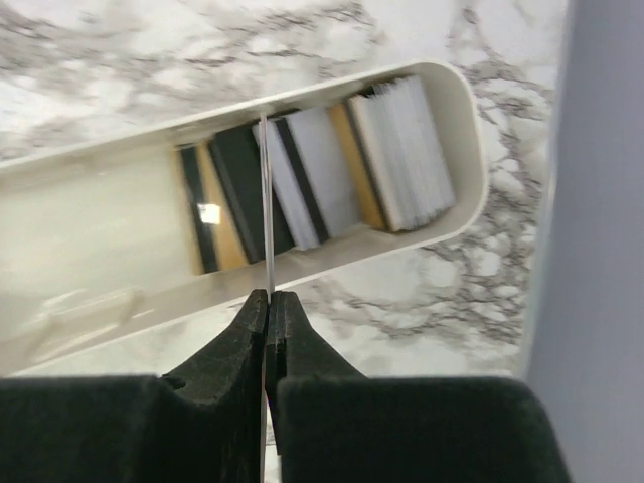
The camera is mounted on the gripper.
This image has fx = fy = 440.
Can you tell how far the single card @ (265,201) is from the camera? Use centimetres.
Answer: 27.7cm
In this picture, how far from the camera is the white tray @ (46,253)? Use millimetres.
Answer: 269mm
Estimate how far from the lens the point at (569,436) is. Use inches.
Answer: 15.3in
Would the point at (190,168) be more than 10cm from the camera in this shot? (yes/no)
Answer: yes
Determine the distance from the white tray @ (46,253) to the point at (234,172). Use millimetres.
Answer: 132mm
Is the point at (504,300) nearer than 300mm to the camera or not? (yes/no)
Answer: no
